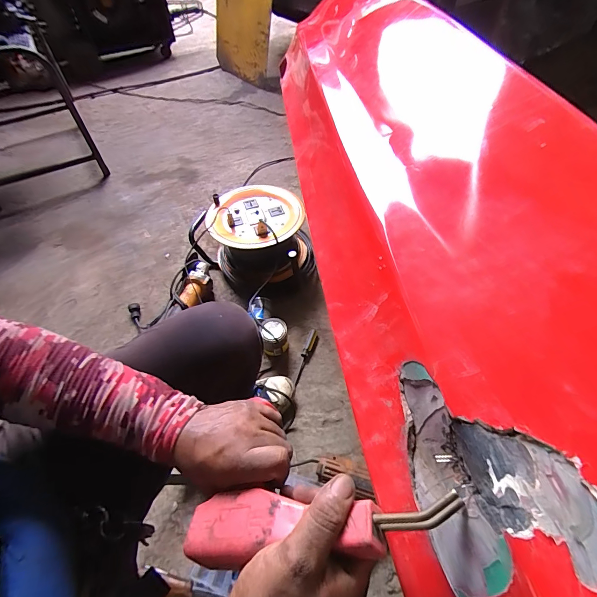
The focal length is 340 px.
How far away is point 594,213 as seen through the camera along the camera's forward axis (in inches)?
9.44

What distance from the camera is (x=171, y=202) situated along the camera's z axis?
1411mm

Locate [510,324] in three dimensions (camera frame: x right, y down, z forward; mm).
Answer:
(150, 18, 242)

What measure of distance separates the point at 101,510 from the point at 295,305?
702mm

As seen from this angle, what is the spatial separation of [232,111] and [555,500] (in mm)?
2195

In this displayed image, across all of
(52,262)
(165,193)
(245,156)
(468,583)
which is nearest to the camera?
(468,583)

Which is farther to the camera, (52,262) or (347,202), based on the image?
(52,262)

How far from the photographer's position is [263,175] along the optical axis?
1.514 meters

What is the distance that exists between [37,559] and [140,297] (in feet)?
2.829

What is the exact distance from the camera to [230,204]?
1069 mm

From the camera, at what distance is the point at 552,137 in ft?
0.920

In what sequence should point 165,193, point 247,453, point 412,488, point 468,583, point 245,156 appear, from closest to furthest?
point 468,583 < point 412,488 < point 247,453 < point 165,193 < point 245,156

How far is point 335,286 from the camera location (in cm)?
39.6

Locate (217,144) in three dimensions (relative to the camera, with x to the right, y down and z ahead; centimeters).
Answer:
(-41.2, -78.1, 174.0)

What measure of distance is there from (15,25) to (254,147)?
1117 mm

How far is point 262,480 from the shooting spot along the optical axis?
0.954 feet

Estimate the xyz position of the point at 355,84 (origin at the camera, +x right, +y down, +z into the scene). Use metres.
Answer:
(0.083, -0.315, 0.504)

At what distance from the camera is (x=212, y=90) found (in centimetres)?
228.0

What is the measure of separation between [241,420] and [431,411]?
6.74 inches

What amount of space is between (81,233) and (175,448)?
4.414 feet

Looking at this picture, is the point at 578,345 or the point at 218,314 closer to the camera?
the point at 578,345

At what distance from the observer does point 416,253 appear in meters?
0.309

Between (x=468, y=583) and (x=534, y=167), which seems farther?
(x=534, y=167)
